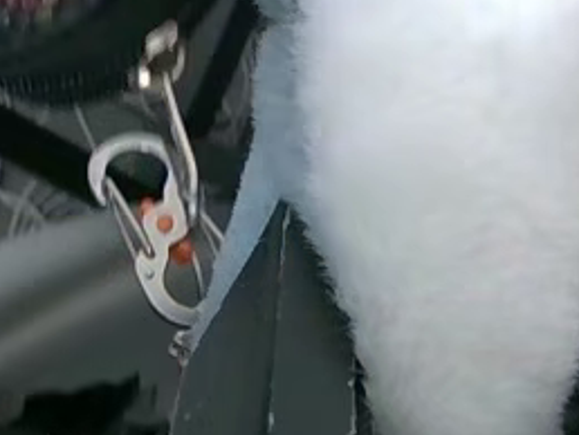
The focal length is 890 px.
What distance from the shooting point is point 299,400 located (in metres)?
0.065

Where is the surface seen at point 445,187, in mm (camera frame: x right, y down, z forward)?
(12, -2, 66)

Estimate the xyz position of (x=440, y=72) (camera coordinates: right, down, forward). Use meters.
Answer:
(0.012, -0.011, 0.067)

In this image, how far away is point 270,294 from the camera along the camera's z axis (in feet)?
0.238

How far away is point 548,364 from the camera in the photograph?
0.215ft

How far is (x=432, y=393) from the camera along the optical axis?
0.218 feet

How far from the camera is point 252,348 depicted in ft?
0.226

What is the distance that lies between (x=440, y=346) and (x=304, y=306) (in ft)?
0.037

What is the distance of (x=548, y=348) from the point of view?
0.066 m

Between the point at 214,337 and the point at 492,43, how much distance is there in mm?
31

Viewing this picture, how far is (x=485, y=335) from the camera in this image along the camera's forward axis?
6.6 cm

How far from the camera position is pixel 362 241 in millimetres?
69
